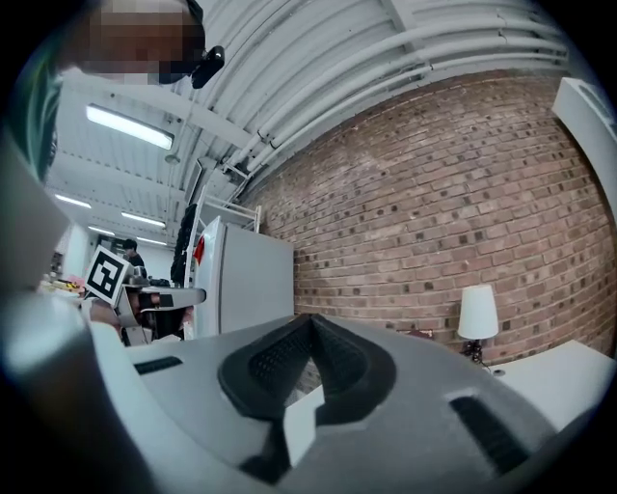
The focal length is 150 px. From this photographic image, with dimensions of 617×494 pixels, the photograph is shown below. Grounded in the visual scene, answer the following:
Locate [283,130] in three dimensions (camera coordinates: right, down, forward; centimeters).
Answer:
(-24.2, -104.5, 115.3)

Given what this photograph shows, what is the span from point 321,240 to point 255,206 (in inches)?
46.64

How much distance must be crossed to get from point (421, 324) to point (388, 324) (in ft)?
0.524

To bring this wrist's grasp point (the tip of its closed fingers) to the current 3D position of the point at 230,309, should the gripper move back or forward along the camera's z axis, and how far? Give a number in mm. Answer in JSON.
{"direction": "forward", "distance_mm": 506}

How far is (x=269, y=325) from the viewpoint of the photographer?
86 mm

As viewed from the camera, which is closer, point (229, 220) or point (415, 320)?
point (415, 320)

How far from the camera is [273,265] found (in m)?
0.874

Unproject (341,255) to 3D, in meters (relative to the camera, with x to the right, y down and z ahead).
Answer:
(0.192, 0.076, 0.859)

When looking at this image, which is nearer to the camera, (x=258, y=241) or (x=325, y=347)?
(x=325, y=347)

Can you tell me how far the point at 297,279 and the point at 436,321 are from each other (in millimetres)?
875

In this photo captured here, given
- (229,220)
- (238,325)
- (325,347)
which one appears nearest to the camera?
(325,347)

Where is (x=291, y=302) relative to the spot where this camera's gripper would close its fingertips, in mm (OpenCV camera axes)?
(-114, 348, 820)

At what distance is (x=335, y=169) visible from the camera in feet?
3.371

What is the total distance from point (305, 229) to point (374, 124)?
0.965m

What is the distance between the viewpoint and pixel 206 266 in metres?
0.631

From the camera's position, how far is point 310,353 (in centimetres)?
9.9

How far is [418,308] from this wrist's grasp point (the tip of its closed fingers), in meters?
0.702

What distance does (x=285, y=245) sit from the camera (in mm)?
992

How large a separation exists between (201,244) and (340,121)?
58.71 inches

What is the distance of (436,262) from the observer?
0.527 meters

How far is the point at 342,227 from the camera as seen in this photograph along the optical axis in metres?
0.891

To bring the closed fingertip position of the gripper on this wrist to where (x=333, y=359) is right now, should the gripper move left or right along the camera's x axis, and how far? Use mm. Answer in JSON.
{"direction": "right", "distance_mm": 21}

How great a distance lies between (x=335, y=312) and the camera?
31.55 inches

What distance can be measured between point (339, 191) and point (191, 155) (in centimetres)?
231.7

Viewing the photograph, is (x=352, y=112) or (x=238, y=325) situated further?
(x=352, y=112)

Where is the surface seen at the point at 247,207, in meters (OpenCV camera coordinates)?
(-0.896, -0.496, 1.960)

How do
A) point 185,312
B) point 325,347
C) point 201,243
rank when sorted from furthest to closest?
point 201,243
point 185,312
point 325,347
